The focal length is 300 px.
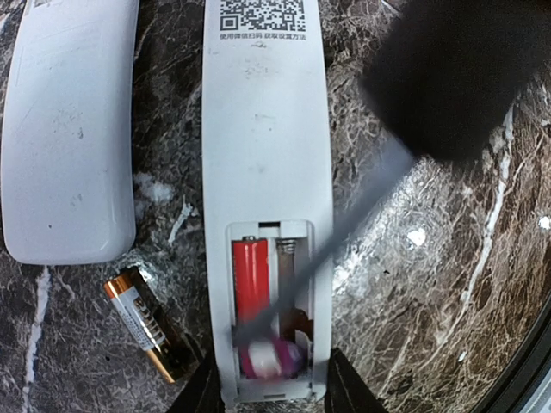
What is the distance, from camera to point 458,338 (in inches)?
4.20

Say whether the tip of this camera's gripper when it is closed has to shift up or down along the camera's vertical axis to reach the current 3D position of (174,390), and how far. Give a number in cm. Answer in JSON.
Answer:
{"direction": "down", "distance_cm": 1.9}

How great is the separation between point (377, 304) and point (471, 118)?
9.1 centimetres

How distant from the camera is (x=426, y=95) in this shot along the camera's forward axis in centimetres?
10.4

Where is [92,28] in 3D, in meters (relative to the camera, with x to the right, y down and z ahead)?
(-0.061, -0.062, 0.077)

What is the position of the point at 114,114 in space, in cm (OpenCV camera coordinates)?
(-4.7, -2.8, 7.9)

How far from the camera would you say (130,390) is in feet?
0.318

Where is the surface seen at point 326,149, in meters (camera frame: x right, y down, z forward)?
(0.016, -0.016, 0.079)

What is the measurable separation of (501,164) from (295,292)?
0.113 metres

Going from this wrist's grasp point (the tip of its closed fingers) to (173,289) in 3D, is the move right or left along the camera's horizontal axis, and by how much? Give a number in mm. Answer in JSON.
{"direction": "left", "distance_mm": 36}

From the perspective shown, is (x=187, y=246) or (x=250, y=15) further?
(x=187, y=246)

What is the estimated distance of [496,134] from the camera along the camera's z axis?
0.107 meters

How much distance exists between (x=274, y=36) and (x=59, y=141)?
0.074 meters

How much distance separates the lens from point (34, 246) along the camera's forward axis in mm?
76

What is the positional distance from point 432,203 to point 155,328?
0.371 ft

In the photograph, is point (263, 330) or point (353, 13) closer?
point (263, 330)

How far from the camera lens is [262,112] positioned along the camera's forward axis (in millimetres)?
77

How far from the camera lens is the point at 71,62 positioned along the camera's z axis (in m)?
0.076

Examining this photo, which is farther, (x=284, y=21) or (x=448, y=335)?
(x=448, y=335)

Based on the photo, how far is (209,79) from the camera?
7.5 cm

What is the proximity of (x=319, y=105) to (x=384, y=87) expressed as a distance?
0.043m

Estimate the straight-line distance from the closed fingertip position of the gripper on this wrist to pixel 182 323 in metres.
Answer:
0.036

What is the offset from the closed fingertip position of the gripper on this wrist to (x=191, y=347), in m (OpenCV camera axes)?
(-0.031, -0.002, 0.006)

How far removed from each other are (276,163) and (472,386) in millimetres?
151

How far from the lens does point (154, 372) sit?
0.098 metres
